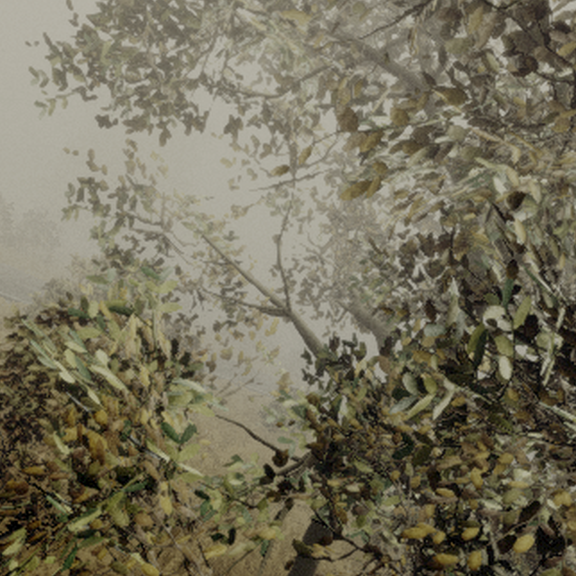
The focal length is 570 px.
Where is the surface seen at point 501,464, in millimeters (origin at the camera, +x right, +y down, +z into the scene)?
(1086, 934, 3077)

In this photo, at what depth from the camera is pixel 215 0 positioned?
6634 mm

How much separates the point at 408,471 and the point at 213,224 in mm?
5705

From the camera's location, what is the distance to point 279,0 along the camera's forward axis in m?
7.29

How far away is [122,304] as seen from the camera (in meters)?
3.84

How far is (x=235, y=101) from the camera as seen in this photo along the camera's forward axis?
28.1 ft

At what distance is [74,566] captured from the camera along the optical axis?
287cm

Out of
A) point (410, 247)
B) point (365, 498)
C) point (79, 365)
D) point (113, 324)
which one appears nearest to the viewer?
point (79, 365)

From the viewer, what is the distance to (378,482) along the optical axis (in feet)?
15.0

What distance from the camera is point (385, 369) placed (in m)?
4.64

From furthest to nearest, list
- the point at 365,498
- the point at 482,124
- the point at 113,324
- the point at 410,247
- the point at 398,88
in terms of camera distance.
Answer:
the point at 398,88 → the point at 410,247 → the point at 482,124 → the point at 365,498 → the point at 113,324

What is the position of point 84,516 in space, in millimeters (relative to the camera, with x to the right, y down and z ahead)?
(-932, 1051, 2423)

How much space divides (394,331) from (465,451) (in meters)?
2.67

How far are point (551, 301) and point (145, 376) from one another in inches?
90.3

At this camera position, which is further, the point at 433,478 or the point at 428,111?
the point at 428,111

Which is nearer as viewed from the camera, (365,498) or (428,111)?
(365,498)

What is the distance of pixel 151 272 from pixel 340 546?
325 inches

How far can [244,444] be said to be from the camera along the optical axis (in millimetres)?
16329

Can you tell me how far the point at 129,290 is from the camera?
7780 millimetres

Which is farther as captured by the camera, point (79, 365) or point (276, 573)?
point (276, 573)

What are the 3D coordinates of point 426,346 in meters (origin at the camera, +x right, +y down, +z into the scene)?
(1.24, 0.57, 5.49)

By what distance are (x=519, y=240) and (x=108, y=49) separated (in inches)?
210
